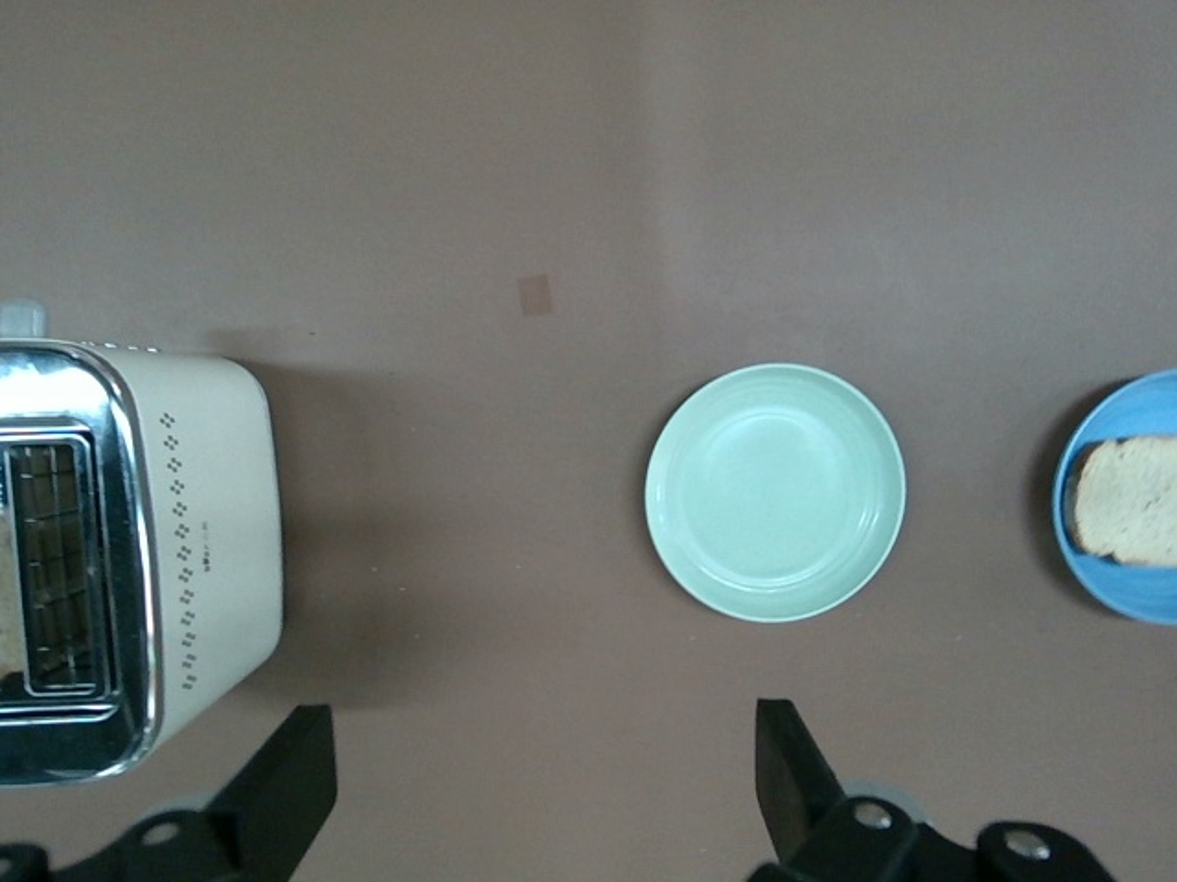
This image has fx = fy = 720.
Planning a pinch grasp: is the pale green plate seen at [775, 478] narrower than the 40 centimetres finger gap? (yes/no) yes
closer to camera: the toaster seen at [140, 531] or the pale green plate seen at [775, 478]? the toaster
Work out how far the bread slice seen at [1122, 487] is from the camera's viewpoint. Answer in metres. about 0.55 metres
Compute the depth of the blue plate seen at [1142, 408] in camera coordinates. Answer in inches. about 22 inches
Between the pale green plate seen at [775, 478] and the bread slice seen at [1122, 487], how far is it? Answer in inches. about 11 inches
